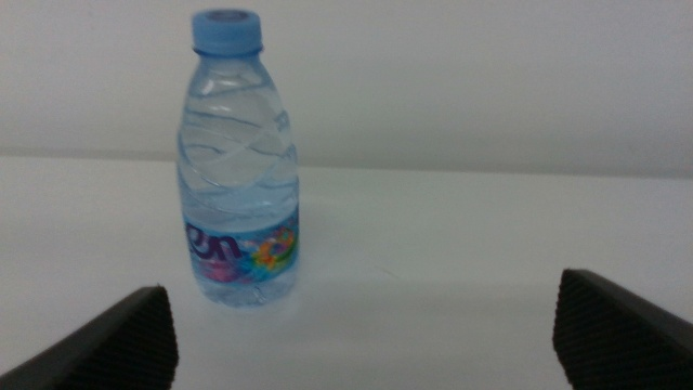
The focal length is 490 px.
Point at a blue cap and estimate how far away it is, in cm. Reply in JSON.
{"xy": [227, 34], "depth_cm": 21.8}
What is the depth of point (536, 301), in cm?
31.5
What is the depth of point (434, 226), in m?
0.38
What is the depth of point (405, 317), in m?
0.30
